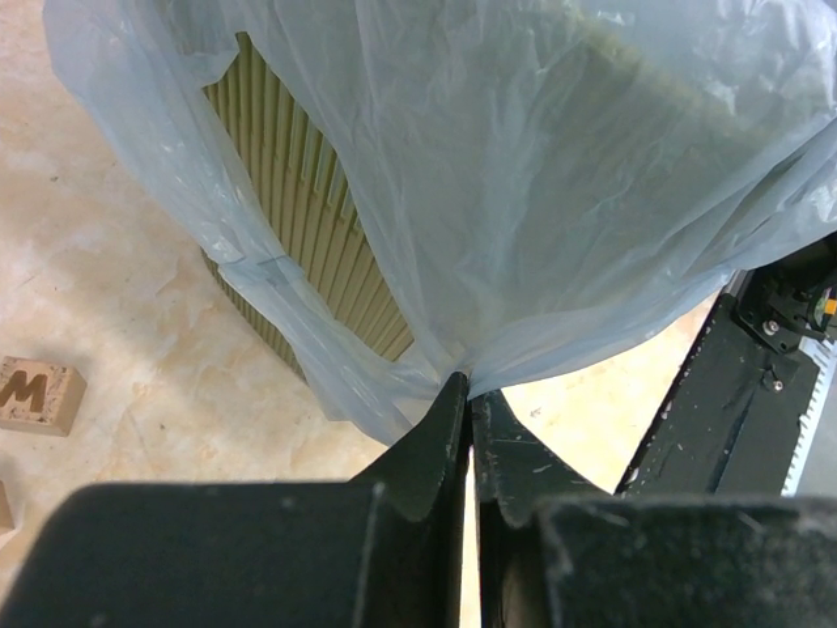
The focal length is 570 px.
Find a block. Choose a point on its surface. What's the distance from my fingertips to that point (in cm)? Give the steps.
Where the fingertips would meet: at (470, 387), depth: about 14.9 cm
Block: at (35, 393), depth: about 26.3 cm
Ahead = object depth - fingertip depth = 26.3 - 14.9 = 11.4 cm
Right of the fingertips: about -20.5 cm
Down from the fingertips: about 1.8 cm
Distance = sqrt(ahead^2 + right^2 + down^2) = sqrt(11.4^2 + (-20.5)^2 + 1.8^2) = 23.5 cm
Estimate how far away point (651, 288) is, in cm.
10.4
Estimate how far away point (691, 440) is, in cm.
43.3
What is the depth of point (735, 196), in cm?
9.1
